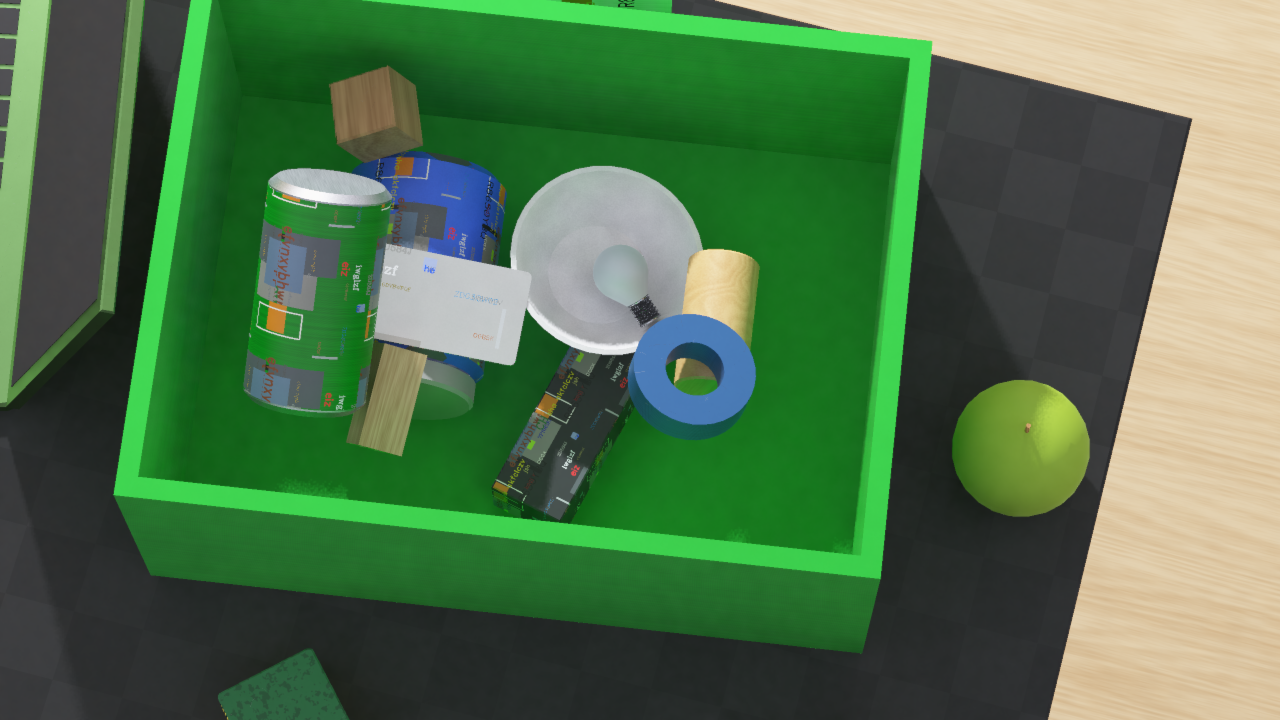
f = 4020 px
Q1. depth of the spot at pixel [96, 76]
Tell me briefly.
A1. Somewhere near 2.18 m.

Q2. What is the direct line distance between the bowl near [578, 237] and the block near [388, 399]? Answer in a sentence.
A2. The distance is about 0.16 m.

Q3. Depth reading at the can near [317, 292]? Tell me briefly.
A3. Maybe 2.11 m.

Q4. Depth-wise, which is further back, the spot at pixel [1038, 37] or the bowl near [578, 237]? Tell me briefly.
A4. Looks like the spot at pixel [1038, 37].

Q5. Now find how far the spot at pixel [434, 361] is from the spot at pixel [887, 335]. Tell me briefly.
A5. Just about 0.26 m.

